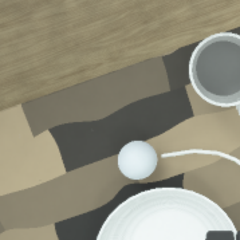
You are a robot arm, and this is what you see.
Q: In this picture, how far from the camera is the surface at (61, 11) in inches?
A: approximately 45.7 in
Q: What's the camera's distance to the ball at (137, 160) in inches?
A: approximately 19.4 in
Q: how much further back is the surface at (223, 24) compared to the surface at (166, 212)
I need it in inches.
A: approximately 21.0 in
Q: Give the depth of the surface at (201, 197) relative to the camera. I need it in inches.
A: approximately 19.4 in
